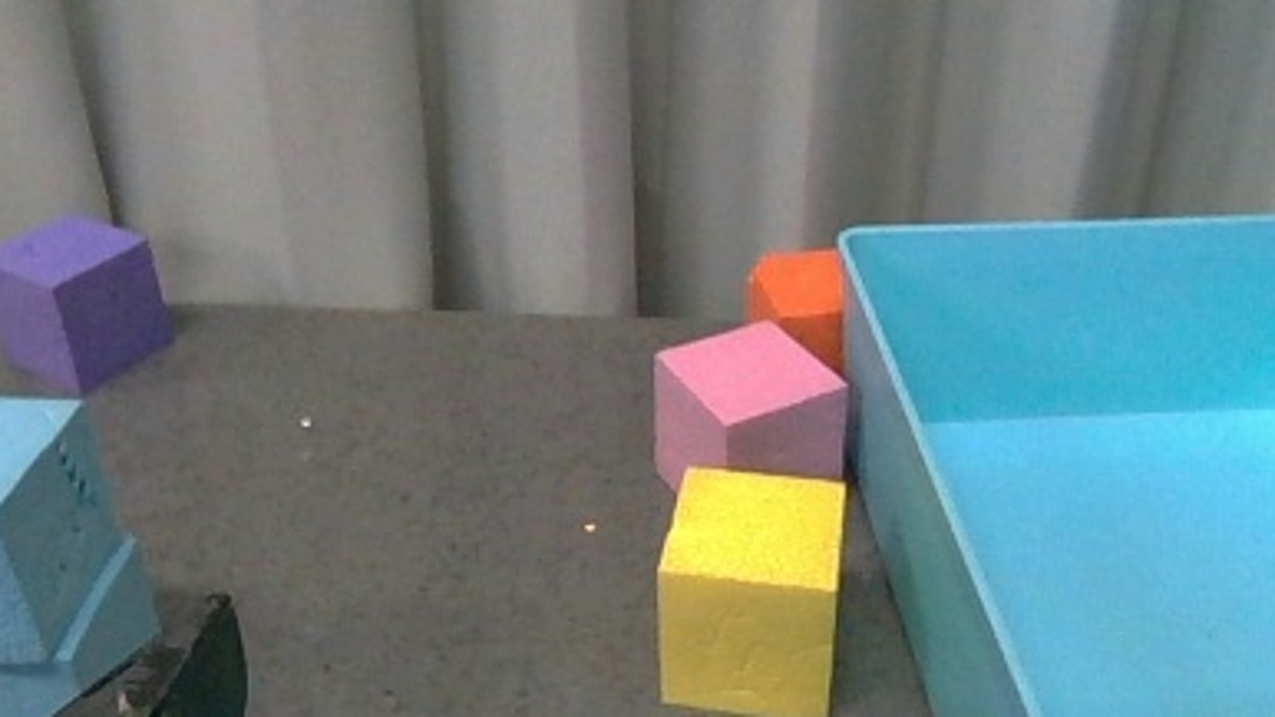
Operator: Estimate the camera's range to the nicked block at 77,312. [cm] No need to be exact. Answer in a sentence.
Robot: From where the picture was taken, the nicked block at 77,312 is about 63 centimeters away.
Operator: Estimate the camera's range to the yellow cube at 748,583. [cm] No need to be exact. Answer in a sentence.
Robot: From where the picture was taken, the yellow cube at 748,583 is about 43 centimeters away.
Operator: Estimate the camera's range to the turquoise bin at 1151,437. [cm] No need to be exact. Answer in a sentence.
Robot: From where the picture was taken, the turquoise bin at 1151,437 is about 60 centimeters away.
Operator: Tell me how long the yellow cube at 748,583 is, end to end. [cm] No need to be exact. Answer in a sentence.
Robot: Measured along its longest side, the yellow cube at 748,583 is about 8 centimeters.
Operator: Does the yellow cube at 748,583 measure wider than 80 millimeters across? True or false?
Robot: False
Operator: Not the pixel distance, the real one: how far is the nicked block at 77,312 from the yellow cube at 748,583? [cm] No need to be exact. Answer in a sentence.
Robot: The distance of the nicked block at 77,312 from the yellow cube at 748,583 is about 38 centimeters.
